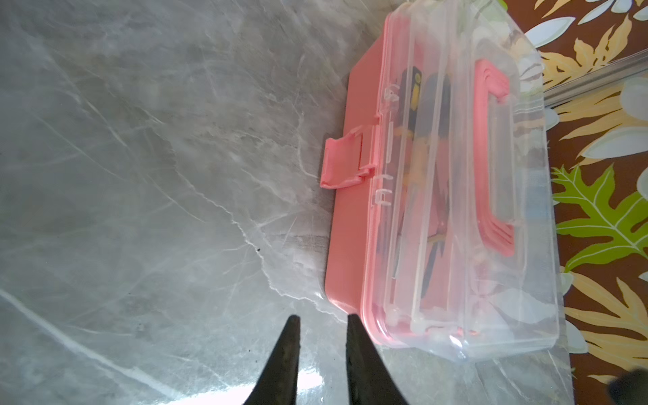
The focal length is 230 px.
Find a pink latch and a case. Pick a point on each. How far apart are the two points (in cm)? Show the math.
Pink latch: at (349, 163), depth ≈ 20.0 cm
Case: at (417, 135), depth ≈ 16.0 cm
Offset in the image plane ≈ 4.5 cm
Depth offset = 20.0 - 16.0 = 4.0 cm
Total distance = √(offset in the image plane² + depth offset²) = √(4.5² + 4.0²) = 6.0 cm
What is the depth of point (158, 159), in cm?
16.9
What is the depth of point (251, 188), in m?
0.20
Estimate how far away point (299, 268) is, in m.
0.21
